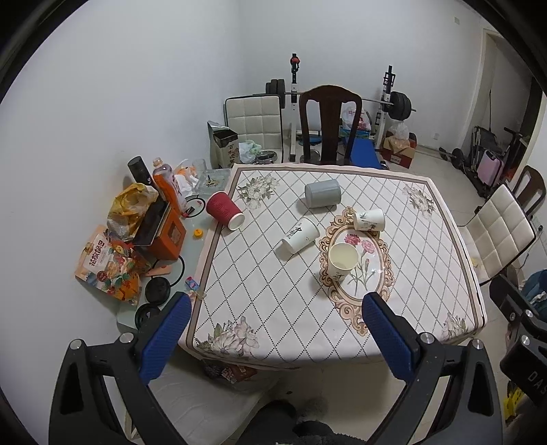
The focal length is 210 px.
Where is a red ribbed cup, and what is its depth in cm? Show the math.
Position in the image: (221, 207)
Edges: (210, 197), (242, 223)
Apparent span = sqrt((242 - 210)^2 + (223 - 197)^2) = 41 px
Physical span ≈ 13.1 cm
Depth = focal length * physical span / apparent span = 210 * 13.1 / 41 = 67.1 cm
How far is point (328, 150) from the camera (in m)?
1.380
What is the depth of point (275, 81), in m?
1.656
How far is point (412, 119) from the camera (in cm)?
202.3
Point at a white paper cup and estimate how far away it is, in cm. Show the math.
Position in the image: (304, 232)
Edges: (287, 249), (314, 223)
Apparent span = sqrt((314 - 287)^2 + (249 - 223)^2) = 37 px
Physical span ≈ 9.9 cm
Depth = focal length * physical span / apparent span = 210 * 9.9 / 37 = 56.2 cm
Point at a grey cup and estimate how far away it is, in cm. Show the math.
Position in the image: (321, 193)
Edges: (320, 181), (325, 206)
Apparent span = sqrt((325 - 320)^2 + (206 - 181)^2) = 25 px
Physical span ≈ 8.0 cm
Depth = focal length * physical span / apparent span = 210 * 8.0 / 25 = 67.2 cm
